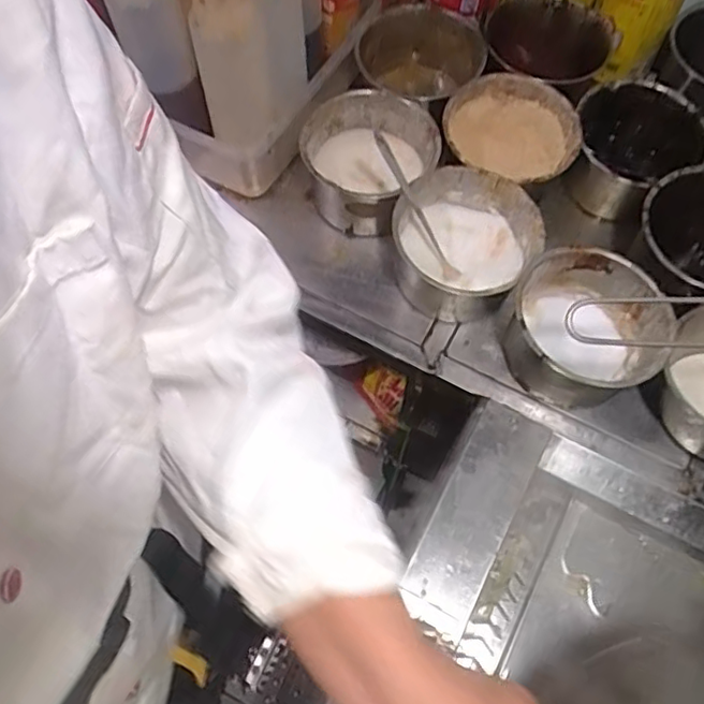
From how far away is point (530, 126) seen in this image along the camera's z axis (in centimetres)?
76.6

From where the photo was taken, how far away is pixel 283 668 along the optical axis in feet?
4.165

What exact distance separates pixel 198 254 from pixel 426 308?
1.391 ft

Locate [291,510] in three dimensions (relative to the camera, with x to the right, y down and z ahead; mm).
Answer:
(-32, 82, 337)

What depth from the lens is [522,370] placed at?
27.11 inches

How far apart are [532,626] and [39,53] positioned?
23.90 inches

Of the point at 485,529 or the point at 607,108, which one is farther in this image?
the point at 607,108

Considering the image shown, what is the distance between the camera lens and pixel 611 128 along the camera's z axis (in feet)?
2.658

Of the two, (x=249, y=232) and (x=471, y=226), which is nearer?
(x=249, y=232)

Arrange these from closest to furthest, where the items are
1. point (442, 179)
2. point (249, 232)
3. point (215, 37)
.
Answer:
point (249, 232)
point (215, 37)
point (442, 179)

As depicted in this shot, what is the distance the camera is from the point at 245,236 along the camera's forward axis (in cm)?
39.2

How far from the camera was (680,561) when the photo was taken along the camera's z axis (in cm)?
63.8

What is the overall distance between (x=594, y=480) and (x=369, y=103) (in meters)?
0.498

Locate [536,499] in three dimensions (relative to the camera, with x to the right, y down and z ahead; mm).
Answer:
(192, 154, 675)

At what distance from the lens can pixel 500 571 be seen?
0.645 meters

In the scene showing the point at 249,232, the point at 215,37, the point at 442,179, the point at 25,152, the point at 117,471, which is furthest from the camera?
the point at 442,179

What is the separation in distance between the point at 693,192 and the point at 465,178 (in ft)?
0.794

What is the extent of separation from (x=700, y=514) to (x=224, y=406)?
1.665 feet

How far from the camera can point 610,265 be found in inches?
25.94

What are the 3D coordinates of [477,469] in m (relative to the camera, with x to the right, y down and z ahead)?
(0.124, 0.116, 0.640)

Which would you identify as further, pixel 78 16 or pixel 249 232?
pixel 249 232

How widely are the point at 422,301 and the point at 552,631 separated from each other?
0.356 metres

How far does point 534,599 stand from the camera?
0.629 meters
